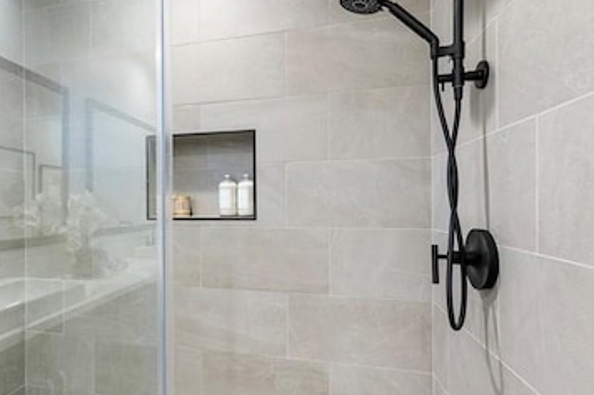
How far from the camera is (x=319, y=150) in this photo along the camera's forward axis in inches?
63.3

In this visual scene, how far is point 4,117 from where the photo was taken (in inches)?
38.1

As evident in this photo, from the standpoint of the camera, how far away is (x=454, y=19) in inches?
46.4

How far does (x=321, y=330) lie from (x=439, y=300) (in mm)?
419

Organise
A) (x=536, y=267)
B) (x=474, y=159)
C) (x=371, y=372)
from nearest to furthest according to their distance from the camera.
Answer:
(x=536, y=267), (x=474, y=159), (x=371, y=372)

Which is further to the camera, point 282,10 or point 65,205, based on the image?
point 282,10

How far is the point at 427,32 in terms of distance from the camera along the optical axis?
124 centimetres

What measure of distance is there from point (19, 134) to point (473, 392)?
1.37 metres

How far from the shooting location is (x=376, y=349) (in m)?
1.59

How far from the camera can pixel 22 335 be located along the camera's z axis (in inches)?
39.0

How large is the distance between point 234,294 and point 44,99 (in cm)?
101

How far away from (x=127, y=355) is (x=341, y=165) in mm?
989

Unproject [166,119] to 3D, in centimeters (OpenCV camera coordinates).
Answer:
(-34, -20, 100)

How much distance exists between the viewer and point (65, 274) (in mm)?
1001

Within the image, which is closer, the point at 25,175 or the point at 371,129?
the point at 25,175

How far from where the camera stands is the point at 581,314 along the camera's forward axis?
2.44ft

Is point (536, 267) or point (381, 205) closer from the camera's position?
point (536, 267)

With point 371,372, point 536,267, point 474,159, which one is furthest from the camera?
point 371,372

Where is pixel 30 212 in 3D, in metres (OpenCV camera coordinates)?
(-0.71, 0.04, 0.98)

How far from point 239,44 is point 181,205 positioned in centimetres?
70

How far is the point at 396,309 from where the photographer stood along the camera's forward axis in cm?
159

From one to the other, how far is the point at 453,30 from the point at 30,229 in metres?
1.29

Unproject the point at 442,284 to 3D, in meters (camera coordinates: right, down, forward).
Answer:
(0.45, 0.29, 1.51)
